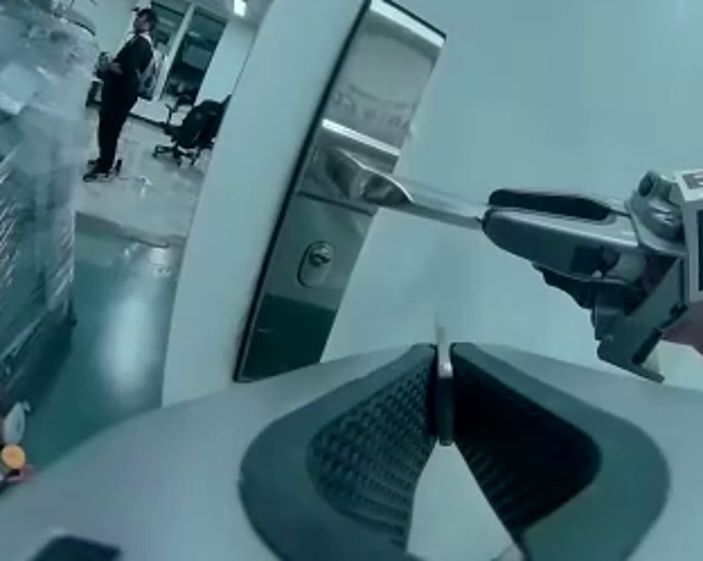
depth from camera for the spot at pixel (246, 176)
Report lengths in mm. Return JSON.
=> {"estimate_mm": 233}
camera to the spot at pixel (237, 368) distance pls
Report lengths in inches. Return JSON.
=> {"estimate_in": 12.0}
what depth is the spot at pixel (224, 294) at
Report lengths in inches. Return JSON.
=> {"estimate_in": 10.6}
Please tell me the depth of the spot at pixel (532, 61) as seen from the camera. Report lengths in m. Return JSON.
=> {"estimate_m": 0.238}
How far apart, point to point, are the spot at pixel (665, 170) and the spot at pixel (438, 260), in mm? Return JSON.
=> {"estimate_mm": 412}
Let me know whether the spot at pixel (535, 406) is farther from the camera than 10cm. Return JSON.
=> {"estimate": false}
